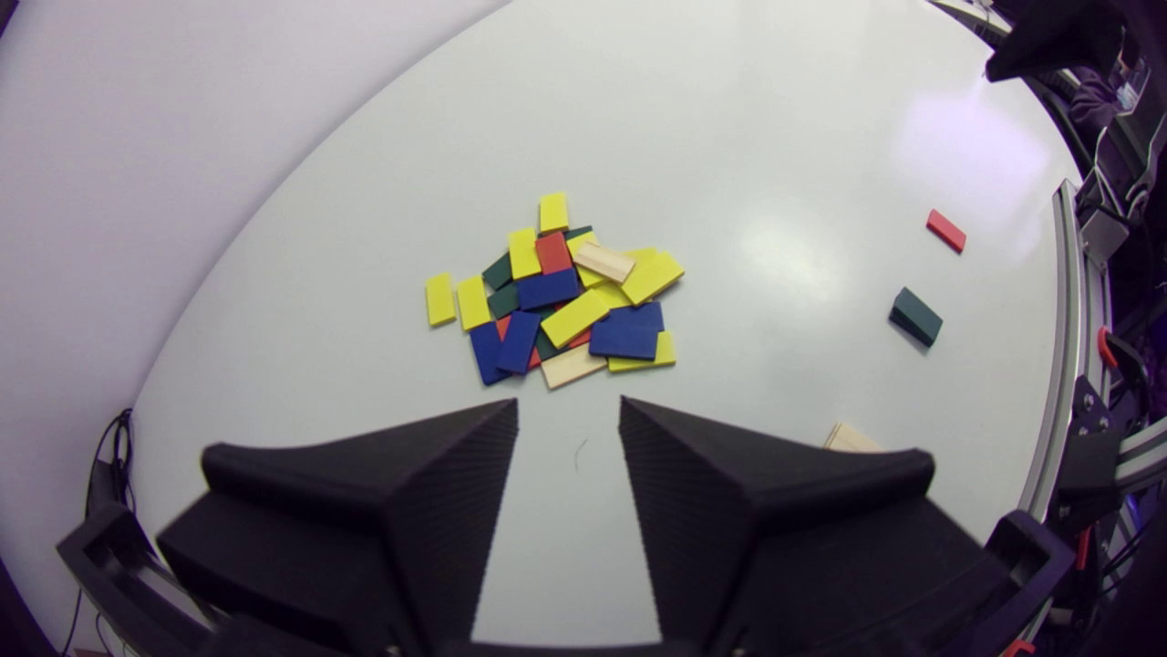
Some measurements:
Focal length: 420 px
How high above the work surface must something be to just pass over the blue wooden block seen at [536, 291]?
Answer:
It reaches 0.6 in.
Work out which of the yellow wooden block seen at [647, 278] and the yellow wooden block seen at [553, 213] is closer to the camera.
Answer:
I'd say the yellow wooden block seen at [647, 278].
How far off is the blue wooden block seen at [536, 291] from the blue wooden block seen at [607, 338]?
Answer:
Roughly 2.4 in.
